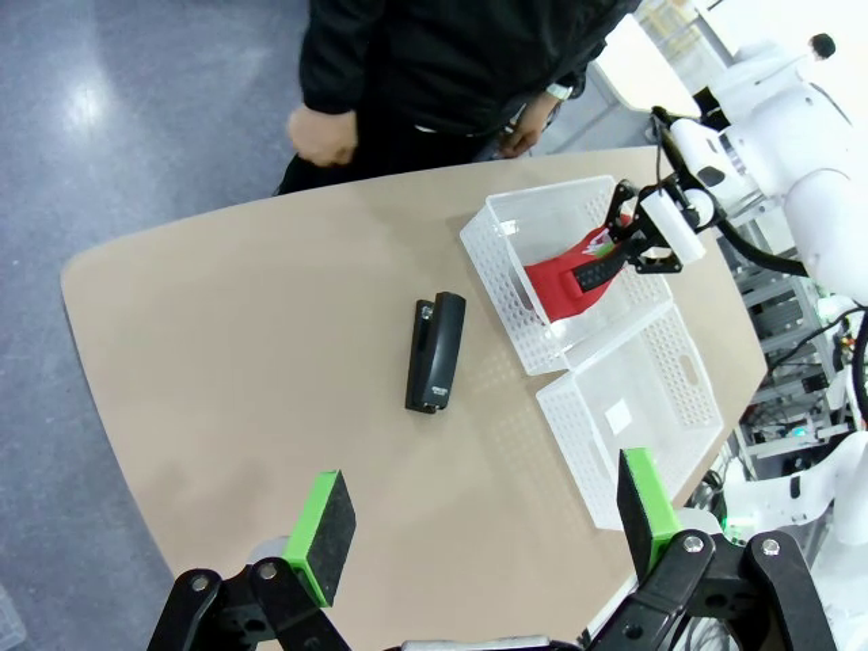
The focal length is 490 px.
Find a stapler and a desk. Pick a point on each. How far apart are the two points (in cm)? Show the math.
Stapler: pixel (434, 350), depth ≈ 46.2 cm
Desk: pixel (243, 353), depth ≈ 40.9 cm
Offset in the image plane ≈ 16.8 cm
Depth offset = 46.2 − 40.9 = 5.3 cm
Straight-line distance = √(offset in the image plane² + depth offset²) = √(16.8² + 5.3²) = 17.6 cm
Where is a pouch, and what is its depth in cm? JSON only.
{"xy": [564, 278], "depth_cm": 51.8}
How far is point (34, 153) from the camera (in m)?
1.063
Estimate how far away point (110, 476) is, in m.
0.996
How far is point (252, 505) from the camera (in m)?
0.373
